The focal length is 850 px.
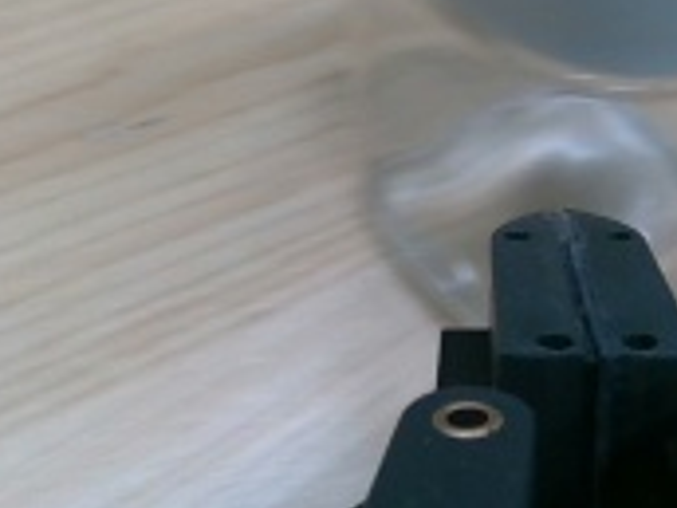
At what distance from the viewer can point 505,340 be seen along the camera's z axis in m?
0.09

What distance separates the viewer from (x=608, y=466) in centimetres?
8.2

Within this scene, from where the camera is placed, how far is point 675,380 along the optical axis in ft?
0.26

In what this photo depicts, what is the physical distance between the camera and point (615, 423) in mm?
80

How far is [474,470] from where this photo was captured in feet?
0.22

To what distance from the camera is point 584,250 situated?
115 millimetres

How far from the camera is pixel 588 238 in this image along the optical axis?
0.402ft

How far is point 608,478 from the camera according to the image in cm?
8.2

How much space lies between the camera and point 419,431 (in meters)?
0.07
